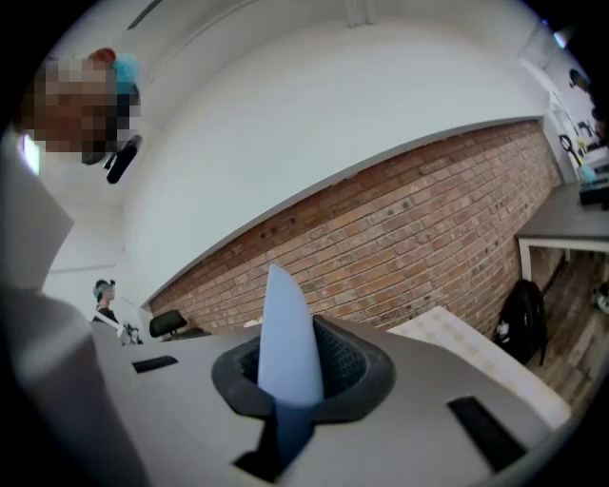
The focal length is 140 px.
The camera is separated from point 218,212 by 0.73 meters.
Point 381,171 has a depth from the camera of 0.61 meters.
Along the camera's viewing axis, point 307,254 is 0.73 meters out.
The additional distance from the camera to point 199,136, beyond point 391,185, is 0.13 meters.
The range from the camera to point 324,203 is 0.69 meters.
The z-distance from the camera to point 424,288 is 0.57 meters.
The distance separating point 307,254 and point 391,185 is roughly 0.54 meters.
